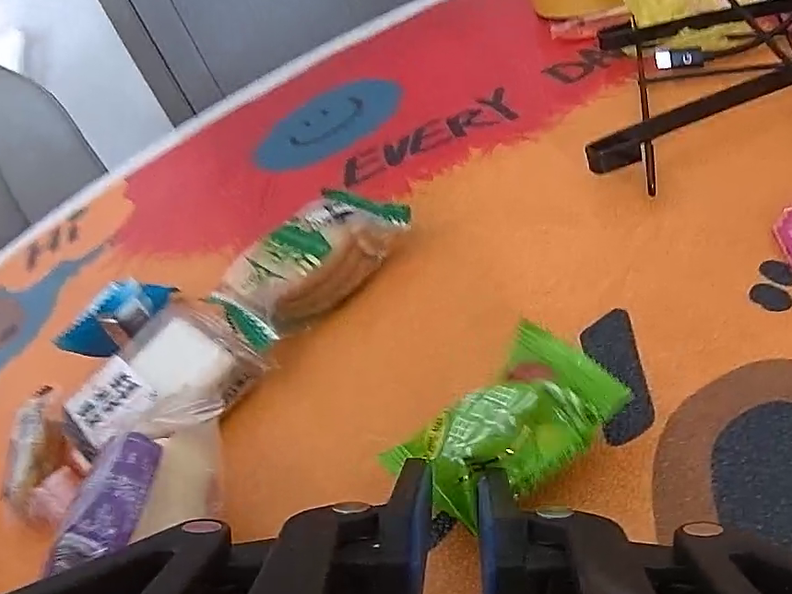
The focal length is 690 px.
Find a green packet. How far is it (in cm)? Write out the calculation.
Position in the image: (538, 419)
Edges: (472, 392), (551, 475)
Span in pixels = sqrt((551 - 472)^2 + (475 - 392)^2) = 115 px
True span ≈ 2.6 cm
Depth = focal length * true span / span in pixels = 690 * 2.6 / 115 = 15.6 cm
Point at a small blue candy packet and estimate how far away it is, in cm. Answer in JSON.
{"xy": [124, 306], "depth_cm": 26.5}
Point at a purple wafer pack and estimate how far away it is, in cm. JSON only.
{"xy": [109, 505], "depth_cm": 15.1}
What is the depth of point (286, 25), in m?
1.750
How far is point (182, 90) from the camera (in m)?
1.728
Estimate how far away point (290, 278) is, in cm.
24.8
